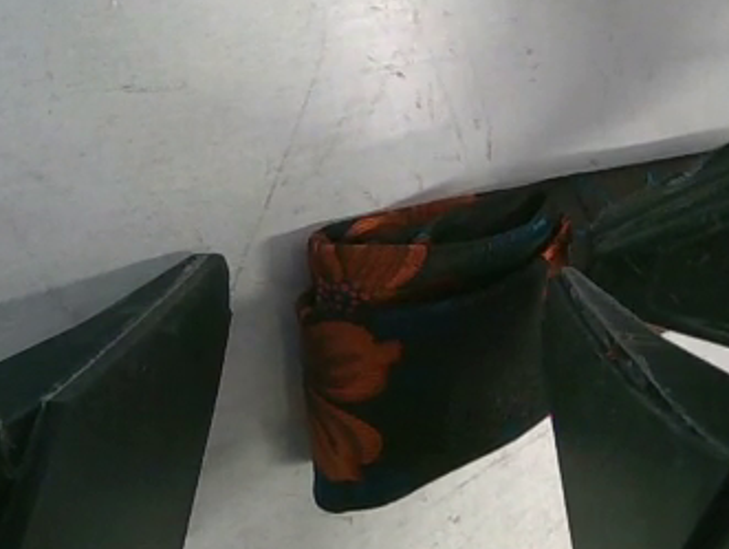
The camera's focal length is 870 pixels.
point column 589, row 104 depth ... 0.227 metres
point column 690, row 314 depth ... 0.153 metres
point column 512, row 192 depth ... 0.177 metres
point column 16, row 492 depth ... 0.078 metres
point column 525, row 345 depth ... 0.164 metres
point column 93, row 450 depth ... 0.095 metres
